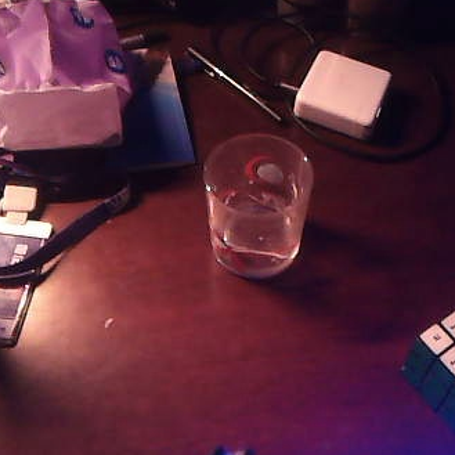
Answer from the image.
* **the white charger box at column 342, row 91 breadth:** 7.7 cm
